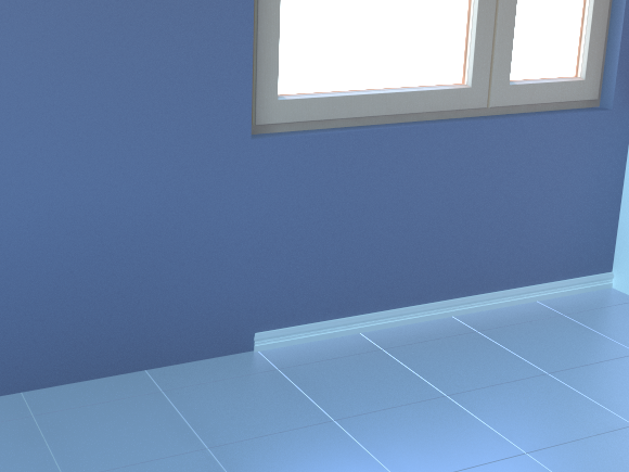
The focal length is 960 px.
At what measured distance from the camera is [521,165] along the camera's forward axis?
3503mm

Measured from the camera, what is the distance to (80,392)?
284cm

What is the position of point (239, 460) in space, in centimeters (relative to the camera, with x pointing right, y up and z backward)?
(-20, -59, -254)

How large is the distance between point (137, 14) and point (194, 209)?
2.03ft

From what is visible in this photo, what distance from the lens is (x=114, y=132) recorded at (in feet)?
8.94

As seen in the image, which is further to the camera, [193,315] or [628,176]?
[628,176]

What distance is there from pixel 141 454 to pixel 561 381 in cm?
134

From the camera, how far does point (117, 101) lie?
270 cm

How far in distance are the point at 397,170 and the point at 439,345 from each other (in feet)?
1.98

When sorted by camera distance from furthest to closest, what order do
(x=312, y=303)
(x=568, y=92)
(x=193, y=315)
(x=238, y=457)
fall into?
(x=568, y=92) > (x=312, y=303) > (x=193, y=315) > (x=238, y=457)

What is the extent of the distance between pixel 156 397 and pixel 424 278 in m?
1.09

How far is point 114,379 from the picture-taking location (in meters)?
2.93

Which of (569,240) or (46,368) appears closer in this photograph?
(46,368)

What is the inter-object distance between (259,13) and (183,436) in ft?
4.14

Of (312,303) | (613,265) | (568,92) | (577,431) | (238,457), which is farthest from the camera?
(613,265)

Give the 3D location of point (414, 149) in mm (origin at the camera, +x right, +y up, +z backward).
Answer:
(334, 292, -3257)

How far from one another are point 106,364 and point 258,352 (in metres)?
0.52

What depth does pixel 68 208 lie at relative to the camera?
107 inches

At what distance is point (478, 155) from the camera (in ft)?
11.1

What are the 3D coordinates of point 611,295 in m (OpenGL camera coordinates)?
(1.13, -0.23, -3.82)

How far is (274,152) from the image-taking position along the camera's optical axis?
300 cm

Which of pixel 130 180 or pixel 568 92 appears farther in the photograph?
pixel 568 92

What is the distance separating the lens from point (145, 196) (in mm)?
2831
